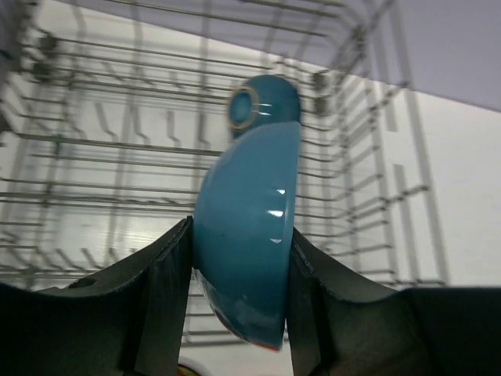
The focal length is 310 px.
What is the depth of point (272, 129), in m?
0.14
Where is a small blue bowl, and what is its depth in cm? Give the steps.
Position in the image: (261, 99)
Edges: (227, 112), (298, 94)
Span in pixels = sqrt((298 - 227)**2 + (112 - 94)**2) = 73 px
Physical span ~ 10.4 cm
Depth = focal length * physical span / span in pixels = 310 * 10.4 / 73 = 44.2 cm
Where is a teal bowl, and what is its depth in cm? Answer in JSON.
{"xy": [246, 227], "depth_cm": 11.6}
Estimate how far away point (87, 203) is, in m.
0.45
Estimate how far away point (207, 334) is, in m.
0.44
